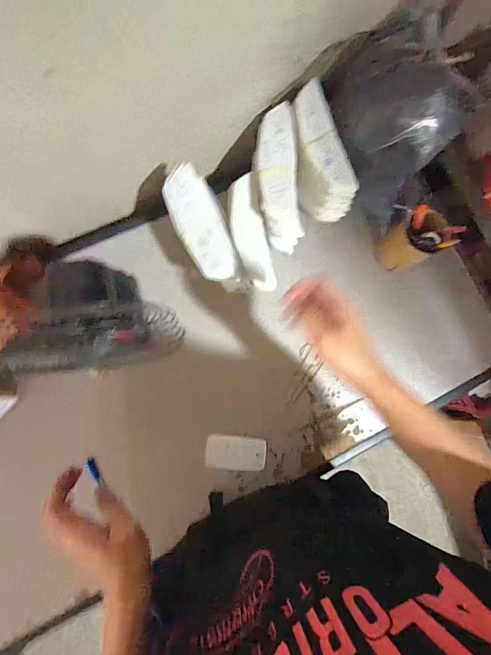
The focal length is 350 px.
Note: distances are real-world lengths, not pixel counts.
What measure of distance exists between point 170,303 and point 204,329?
3.03 inches

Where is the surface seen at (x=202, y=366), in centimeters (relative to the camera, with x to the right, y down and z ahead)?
(-8.2, 7.3, 65.1)

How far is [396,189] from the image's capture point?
57.4cm

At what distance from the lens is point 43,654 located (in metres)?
1.310

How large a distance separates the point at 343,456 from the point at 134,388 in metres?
0.390

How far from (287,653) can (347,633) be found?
0.043 m

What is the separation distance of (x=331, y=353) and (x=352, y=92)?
0.440 metres

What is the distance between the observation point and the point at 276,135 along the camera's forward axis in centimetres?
55.1

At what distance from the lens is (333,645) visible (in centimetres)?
21.6

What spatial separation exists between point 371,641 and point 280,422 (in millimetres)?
425

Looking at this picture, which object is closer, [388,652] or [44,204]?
[388,652]

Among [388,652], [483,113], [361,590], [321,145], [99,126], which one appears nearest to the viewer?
[388,652]

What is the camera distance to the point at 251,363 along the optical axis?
660mm

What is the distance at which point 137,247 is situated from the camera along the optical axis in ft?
2.061

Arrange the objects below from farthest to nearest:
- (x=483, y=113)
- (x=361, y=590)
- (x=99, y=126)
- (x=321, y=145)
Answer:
(x=483, y=113)
(x=321, y=145)
(x=99, y=126)
(x=361, y=590)

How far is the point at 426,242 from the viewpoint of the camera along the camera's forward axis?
0.588m

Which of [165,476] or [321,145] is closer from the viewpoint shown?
[321,145]

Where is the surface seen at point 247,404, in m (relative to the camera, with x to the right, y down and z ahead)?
(0.004, 0.145, 0.653)

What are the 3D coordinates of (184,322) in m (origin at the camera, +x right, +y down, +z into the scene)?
(-0.113, -0.008, 0.645)

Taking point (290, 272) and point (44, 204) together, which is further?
point (290, 272)

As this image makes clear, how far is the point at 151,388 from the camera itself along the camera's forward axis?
0.614 metres

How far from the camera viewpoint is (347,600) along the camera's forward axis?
0.241 m

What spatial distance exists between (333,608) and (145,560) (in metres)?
0.229
